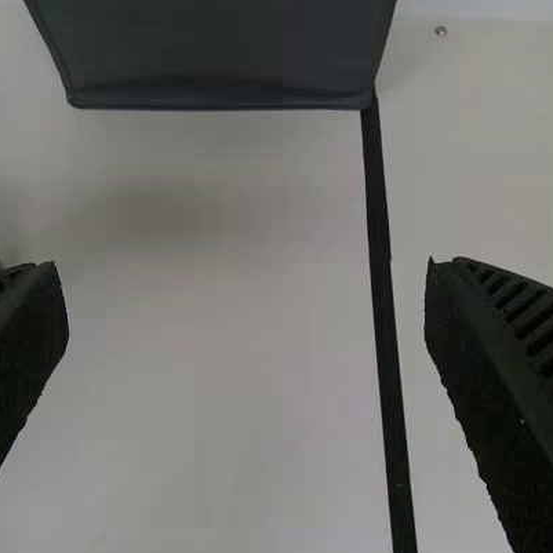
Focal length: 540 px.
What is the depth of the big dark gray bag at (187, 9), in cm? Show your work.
True size ≈ 28.5 cm
Edge pixels: (31, 9), (392, 9)
Size in pixels = 392 − 31 = 361 px
Depth = focal length × true size / size in pixels = 540 × 28.5 / 361 = 42.6 cm
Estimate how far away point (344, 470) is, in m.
0.399
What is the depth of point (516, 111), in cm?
55.0
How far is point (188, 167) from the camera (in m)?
0.502
